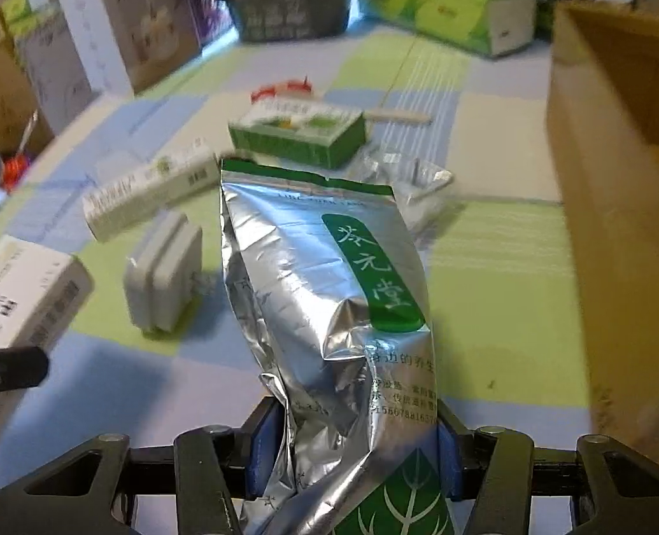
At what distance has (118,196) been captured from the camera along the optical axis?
0.382m

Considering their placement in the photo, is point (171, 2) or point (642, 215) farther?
point (171, 2)

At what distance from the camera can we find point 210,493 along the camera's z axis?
0.070 metres

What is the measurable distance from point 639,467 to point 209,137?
0.473m

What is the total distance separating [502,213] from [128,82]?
50.8 centimetres

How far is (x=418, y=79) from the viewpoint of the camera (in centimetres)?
49.8

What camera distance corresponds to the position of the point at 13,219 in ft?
1.448

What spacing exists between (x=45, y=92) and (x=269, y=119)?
1003 mm

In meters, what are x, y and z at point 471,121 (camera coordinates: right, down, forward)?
(0.133, -0.140, 0.427)

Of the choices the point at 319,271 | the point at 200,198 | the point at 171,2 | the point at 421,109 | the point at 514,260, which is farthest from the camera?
the point at 171,2

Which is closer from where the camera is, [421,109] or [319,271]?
[319,271]

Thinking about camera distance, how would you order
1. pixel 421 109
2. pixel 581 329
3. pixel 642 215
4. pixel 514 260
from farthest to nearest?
pixel 421 109 > pixel 514 260 > pixel 581 329 > pixel 642 215

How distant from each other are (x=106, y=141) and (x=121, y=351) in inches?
12.82

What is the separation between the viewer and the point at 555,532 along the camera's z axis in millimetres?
177

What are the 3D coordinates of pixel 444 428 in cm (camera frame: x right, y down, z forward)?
(2.8, 3.9, 11.0)

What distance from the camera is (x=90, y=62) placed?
1.947 feet

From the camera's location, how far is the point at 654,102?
342 mm

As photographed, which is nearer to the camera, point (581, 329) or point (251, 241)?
point (251, 241)

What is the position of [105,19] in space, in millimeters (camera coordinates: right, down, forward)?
(-286, -317, 501)

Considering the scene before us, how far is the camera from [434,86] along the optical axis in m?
0.482

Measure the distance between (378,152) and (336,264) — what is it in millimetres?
290

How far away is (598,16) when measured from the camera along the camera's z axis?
305 millimetres

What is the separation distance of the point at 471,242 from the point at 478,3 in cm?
33.7
